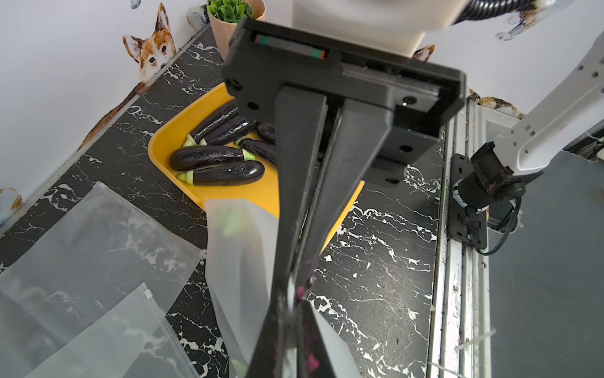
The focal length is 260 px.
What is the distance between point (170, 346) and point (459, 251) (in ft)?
1.663

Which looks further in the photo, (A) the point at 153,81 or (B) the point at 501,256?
(A) the point at 153,81

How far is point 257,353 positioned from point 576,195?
805 mm

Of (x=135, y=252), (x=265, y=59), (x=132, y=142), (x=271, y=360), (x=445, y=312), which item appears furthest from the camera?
(x=132, y=142)

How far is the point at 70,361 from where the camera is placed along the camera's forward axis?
351 mm

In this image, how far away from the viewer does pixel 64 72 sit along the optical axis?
421mm

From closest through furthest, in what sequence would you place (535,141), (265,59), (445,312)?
(265,59) → (535,141) → (445,312)

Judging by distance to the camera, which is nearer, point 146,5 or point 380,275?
point 380,275

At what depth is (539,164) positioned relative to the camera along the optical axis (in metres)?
0.391

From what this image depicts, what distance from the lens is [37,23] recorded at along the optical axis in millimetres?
358

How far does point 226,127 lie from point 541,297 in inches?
25.35

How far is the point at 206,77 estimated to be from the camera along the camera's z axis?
0.603m

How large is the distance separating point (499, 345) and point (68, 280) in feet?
2.236

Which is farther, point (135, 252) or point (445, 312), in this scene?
point (445, 312)

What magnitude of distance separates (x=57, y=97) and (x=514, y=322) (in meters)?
0.865

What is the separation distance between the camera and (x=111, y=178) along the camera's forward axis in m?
0.467

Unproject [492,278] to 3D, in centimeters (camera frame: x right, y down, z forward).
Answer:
(33.9, 14.8, 48.7)

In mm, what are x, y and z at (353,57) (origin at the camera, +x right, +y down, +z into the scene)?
(20, -48, 98)

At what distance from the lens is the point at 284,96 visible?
0.302ft

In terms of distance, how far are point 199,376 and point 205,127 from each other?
0.385 m

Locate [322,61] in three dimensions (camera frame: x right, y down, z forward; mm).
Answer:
(7, -45, 95)

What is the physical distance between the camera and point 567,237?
0.545 m

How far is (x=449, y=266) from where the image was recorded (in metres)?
0.485
